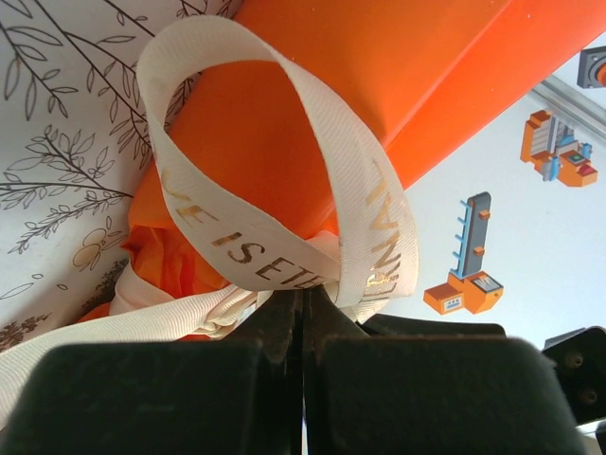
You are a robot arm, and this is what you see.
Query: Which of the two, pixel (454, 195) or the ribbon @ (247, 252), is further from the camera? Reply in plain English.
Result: The more distant is pixel (454, 195).
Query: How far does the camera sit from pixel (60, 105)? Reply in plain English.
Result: 79mm.
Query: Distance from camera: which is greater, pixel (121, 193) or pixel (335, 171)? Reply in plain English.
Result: Pixel (121, 193) is the farther one.
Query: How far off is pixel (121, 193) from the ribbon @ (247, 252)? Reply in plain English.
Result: I'd say 48mm.
